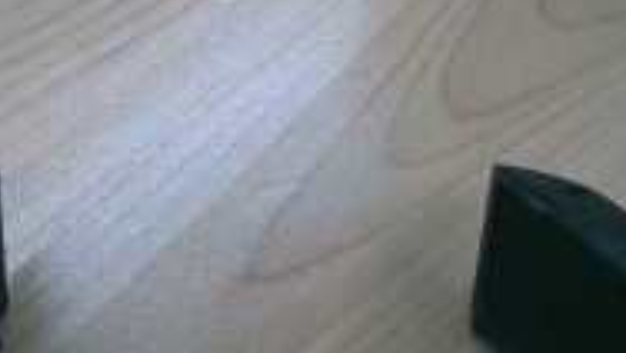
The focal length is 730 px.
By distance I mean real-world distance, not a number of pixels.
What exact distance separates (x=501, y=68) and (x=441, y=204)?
31mm

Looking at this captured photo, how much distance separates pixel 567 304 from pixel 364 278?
0.111ft

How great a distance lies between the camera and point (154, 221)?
10.8 cm

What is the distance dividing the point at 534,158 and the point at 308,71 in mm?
39

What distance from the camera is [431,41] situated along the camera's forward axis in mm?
135

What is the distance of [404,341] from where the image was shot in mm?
107

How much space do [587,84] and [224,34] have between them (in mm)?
63

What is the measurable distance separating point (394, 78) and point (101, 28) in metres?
0.052

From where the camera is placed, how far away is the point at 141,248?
0.347ft

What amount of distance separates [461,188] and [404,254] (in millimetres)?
16

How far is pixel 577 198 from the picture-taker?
3.51 inches

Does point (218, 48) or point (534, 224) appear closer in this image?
point (534, 224)

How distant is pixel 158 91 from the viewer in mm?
120

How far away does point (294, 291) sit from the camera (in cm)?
10.7

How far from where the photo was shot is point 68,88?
11.7 cm

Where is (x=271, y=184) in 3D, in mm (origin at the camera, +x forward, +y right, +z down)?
(115, -7, 1)

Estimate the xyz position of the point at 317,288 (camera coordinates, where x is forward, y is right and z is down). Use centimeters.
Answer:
(10.8, 0.0, 1.6)

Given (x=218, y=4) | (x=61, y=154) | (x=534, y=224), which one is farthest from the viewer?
(x=218, y=4)

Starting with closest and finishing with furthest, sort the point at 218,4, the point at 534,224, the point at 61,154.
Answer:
1. the point at 534,224
2. the point at 61,154
3. the point at 218,4

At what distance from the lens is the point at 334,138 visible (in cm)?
12.1

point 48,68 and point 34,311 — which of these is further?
point 48,68

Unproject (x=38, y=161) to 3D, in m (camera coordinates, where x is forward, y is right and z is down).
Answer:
(0.110, -0.044, -0.002)
